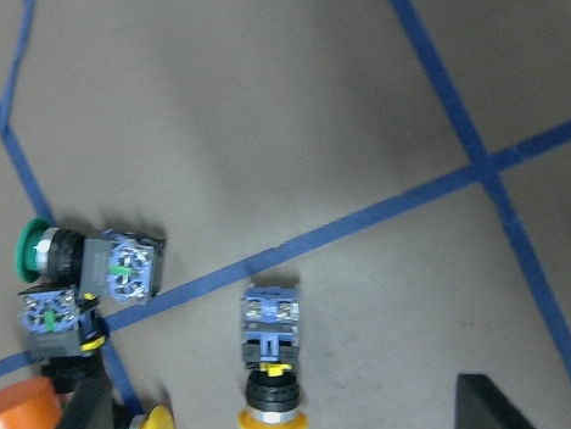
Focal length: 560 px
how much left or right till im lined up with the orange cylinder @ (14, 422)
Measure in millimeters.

left 123

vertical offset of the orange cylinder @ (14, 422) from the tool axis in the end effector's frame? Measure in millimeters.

down 73

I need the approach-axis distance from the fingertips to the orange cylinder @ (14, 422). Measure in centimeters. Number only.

11.1

